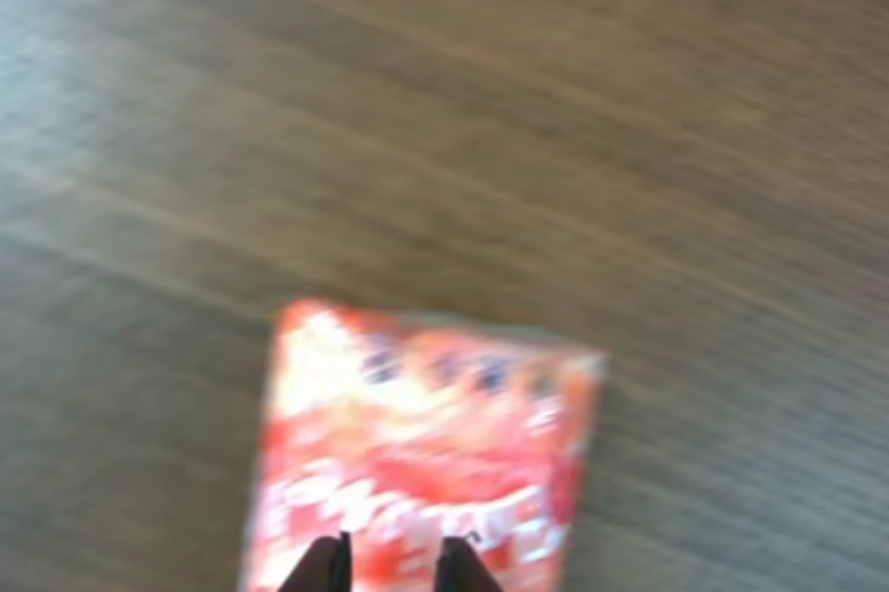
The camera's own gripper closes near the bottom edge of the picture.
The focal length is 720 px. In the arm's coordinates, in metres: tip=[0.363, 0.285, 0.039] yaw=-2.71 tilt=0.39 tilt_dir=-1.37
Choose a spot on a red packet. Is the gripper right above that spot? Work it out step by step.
Red packet: at (426, 409)
Spot straight below the gripper: (377, 508)
Gap right in the image ≈ 0.008 m
Gap up in the image ≈ 0.016 m
Image right, in the arm's axes = (cos(yaw), sin(yaw)) = (cos(-2.71), sin(-2.71)) = (-0.908, -0.418)
Image up, in the arm's axes = (-sin(yaw), cos(yaw)) = (0.418, -0.908)
Move = gap right * image right + gap up * image up = 0.008 * (-0.908, -0.418) + 0.016 * (0.418, -0.908) = (-0.001, -0.018) m
New position = tip + move = (0.363, 0.285) + (-0.001, -0.018) = (0.362, 0.267) m
Distance to move = sqrt((-0.001)^2 + (-0.018)^2) = 0.018 m
Lined up (within 0.02 m)? 0.018 < 0.02, so yes
